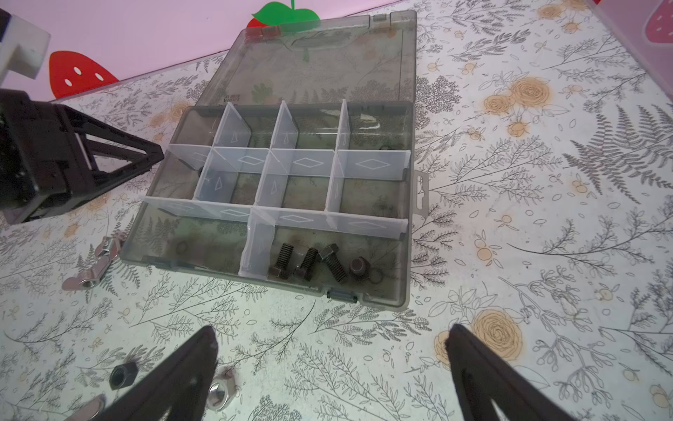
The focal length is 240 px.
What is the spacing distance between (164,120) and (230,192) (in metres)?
0.212

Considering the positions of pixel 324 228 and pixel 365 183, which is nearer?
pixel 324 228

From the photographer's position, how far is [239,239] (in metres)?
0.288

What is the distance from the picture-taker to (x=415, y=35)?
1.123 ft

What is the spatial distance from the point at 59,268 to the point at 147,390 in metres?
0.420

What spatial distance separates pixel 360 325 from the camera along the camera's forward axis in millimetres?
229

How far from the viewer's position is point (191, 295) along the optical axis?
273 mm

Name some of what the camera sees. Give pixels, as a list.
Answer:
- box (218, 273)

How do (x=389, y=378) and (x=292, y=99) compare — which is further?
(x=292, y=99)

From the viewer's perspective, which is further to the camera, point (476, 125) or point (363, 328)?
point (476, 125)

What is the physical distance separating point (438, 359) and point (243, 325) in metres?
0.192

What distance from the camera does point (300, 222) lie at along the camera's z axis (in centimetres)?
25.5

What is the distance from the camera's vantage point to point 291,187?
30.0 centimetres

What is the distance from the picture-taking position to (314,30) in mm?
407

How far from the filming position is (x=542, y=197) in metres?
0.240

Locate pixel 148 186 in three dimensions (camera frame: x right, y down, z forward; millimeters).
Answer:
(-273, -26, 350)

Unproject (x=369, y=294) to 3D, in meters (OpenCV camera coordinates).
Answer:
(0.037, 0.083, 0.235)

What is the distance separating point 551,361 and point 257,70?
1.617ft
